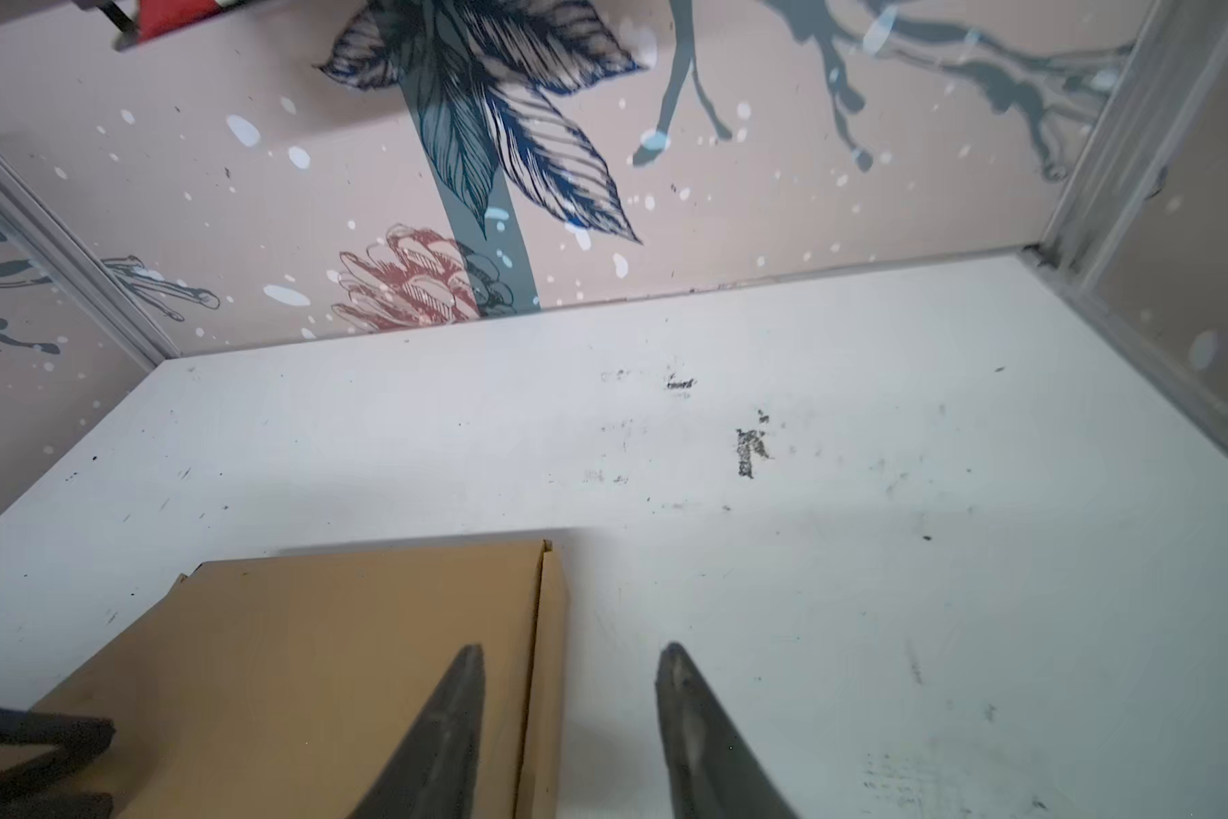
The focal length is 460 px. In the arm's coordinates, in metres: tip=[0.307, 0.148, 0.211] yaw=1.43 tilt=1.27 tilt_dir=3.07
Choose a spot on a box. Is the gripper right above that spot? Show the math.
Box: pixel (261, 689)
Going straight down, the gripper lands at: (654, 813)
Gap right in the image ≈ -0.192 m
Gap up in the image ≈ 0.041 m
Image right, in the arm's axes = (cos(yaw), sin(yaw)) = (cos(1.43), sin(1.43)) = (0.140, 0.990)
Image up, in the arm's axes = (-sin(yaw), cos(yaw)) = (-0.990, 0.140)
Move = gap right × image right + gap up × image up = -0.192 × (0.140, 0.990) + 0.041 × (-0.990, 0.140) = (-0.067, -0.184) m
Goal = tip + move = (0.307, 0.148) + (-0.067, -0.184) = (0.240, -0.036) m
Length of the move = √((-0.067)² + (-0.184)²) = 0.196 m
Lined up (within 0.02 m)? 0.196 ≥ 0.02, so no
